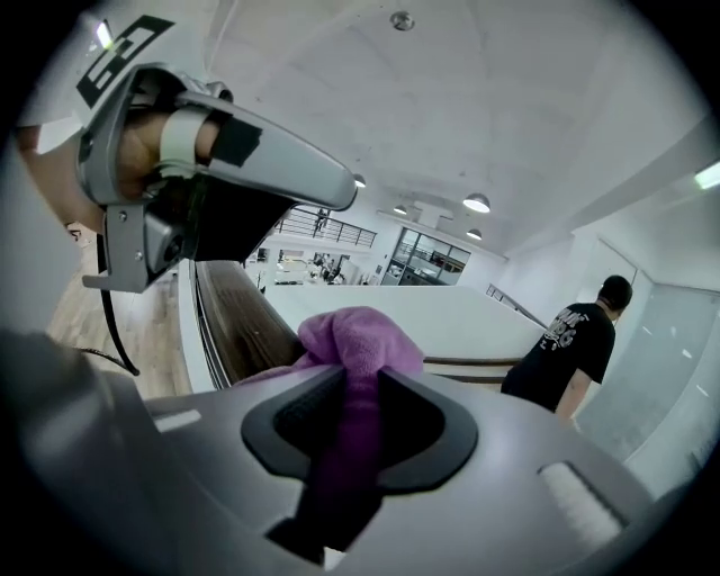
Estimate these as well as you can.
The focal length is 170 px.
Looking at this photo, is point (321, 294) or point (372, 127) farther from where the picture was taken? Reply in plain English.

Point (372, 127) is the farther one.

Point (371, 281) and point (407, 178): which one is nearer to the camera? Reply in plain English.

Should be point (407, 178).

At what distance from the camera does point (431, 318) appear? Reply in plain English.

That's 1.47 metres.

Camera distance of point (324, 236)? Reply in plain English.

Looks like 6.19 metres.

